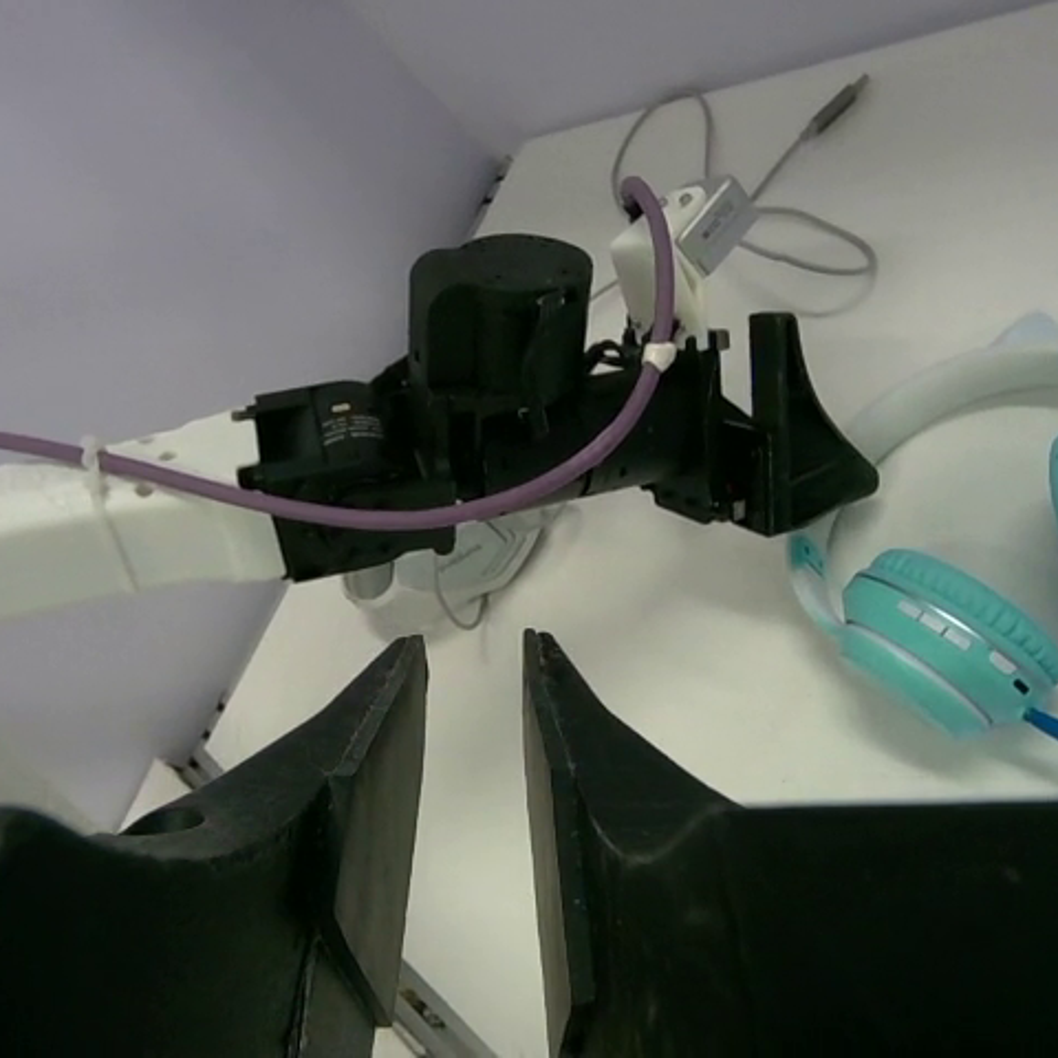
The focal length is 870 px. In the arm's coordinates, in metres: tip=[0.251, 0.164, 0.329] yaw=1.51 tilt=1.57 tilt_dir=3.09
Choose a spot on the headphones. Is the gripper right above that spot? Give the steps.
Headphones: at (933, 633)
Spot straight below the gripper: (1015, 973)
Error right in the image ≈ 0.030 m, after correcting for the viewing angle (in raw pixels, the point is left of the landing spot)
Error up in the image ≈ 0.102 m
Image right, in the arm's axes = (cos(yaw), sin(yaw)) = (cos(1.51), sin(1.51)) = (0.061, 0.998)
Image up, in the arm's axes = (-sin(yaw), cos(yaw)) = (-0.998, 0.061)
Move = error right · image right + error up · image up = 0.030 · (0.061, 0.998) + 0.102 · (-0.998, 0.061) = (-0.100, 0.036) m
Target = tip + move = (0.251, 0.164) + (-0.100, 0.036) = (0.151, 0.200) m
Distance to move = √((-0.100)² + 0.036²) = 0.106 m
Lined up (within 0.02 m)? 0.106 ≥ 0.02, so no
